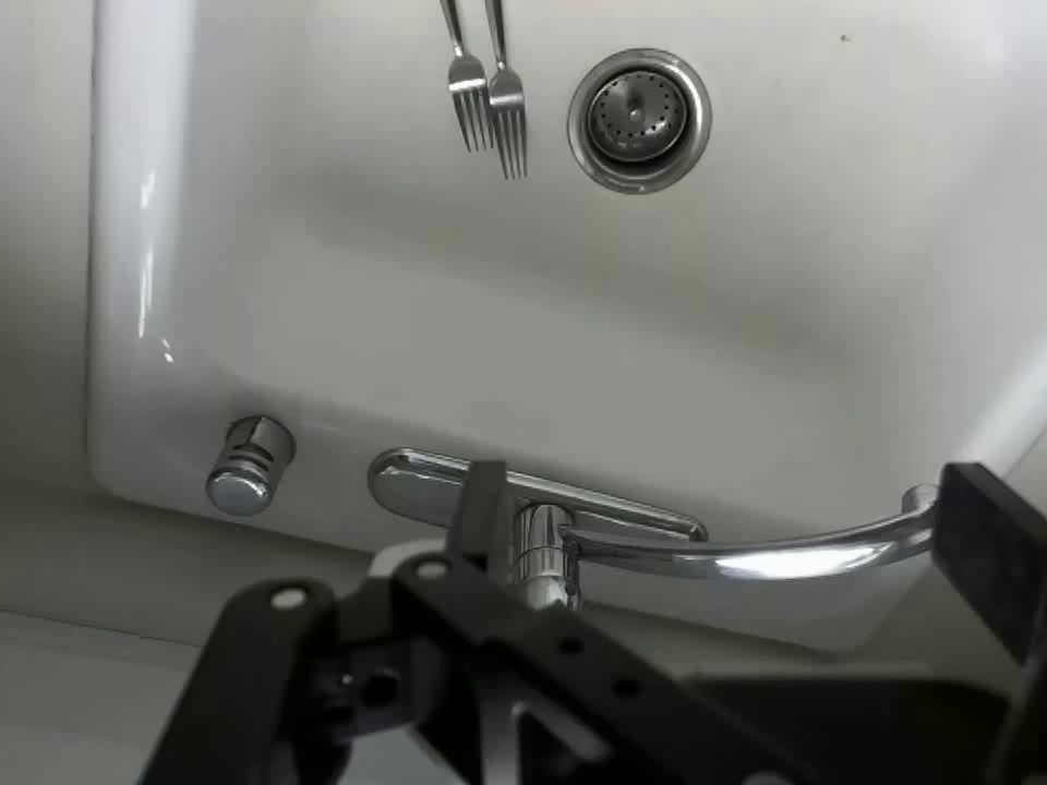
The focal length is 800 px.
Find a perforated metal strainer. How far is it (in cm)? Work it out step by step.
Position in the image: (636, 120)
Edge pixels: (587, 117), (687, 117)
Size in pixels = 687 - 587 = 100 px
Real size ≈ 8.0 cm
Depth = focal length * real size / size in pixels = 800 * 8.0 / 100 = 64.0 cm
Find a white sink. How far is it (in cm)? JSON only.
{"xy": [392, 303], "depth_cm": 65.5}
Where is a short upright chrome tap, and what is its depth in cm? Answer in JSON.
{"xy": [544, 558], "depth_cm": 53.6}
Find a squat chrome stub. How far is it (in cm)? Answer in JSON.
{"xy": [253, 463], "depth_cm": 50.8}
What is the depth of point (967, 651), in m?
0.72
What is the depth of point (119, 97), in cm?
41.9
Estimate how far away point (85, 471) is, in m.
0.56
